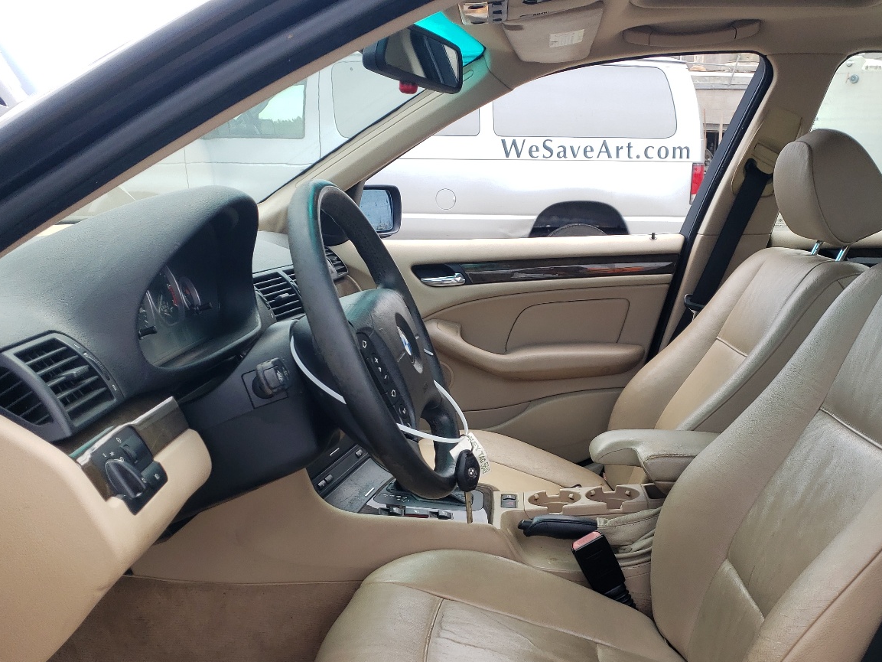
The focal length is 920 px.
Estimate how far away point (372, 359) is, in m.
1.01
